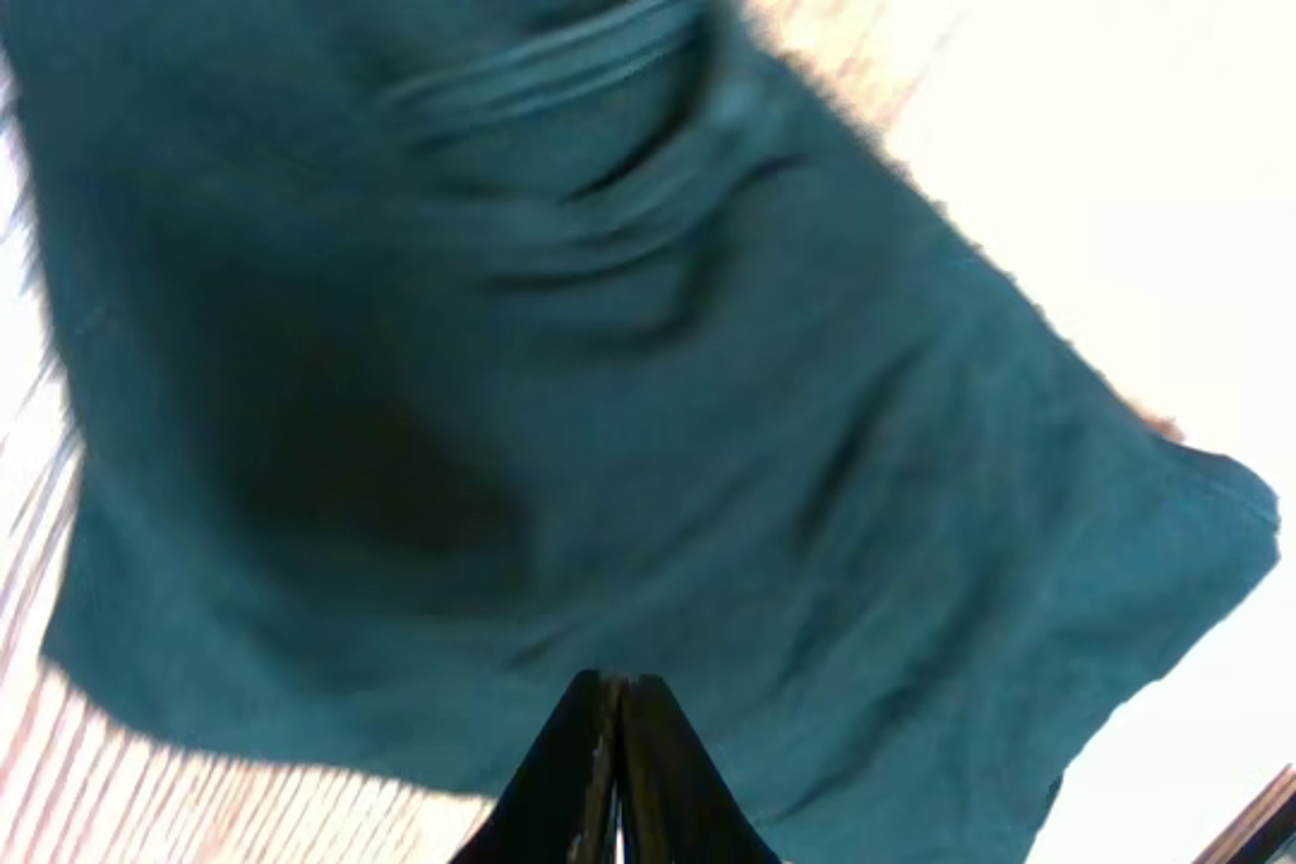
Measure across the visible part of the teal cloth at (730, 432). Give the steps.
Physical size ≈ 19.6 cm
Opposite edges: (82, 432), (1150, 432)
Apparent size = 1150 − 82 = 1068 px
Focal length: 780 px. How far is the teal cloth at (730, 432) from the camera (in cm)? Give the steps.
Depth = focal length × physical size ÷ apparent size = 780 × 19.6 ÷ 1068 = 14.3 cm
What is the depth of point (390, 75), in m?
0.113
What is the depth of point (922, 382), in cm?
14.4
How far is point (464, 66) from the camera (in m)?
0.114
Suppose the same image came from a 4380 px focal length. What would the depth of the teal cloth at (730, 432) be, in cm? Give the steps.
Depth = focal length × physical size ÷ apparent size = 4380 × 19.6 ÷ 1068 = 80.4 cm
